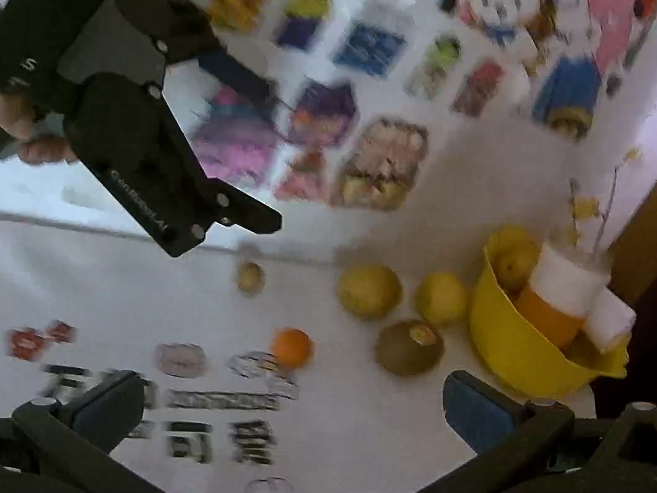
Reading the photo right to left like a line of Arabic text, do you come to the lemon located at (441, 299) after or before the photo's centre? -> before
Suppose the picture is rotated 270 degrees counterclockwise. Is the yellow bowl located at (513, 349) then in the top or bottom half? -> bottom
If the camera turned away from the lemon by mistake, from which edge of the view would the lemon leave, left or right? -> right
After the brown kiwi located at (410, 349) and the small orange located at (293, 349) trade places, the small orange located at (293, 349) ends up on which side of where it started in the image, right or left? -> right
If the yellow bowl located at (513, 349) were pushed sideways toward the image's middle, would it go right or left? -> left
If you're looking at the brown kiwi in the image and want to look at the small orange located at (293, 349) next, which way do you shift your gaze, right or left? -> left
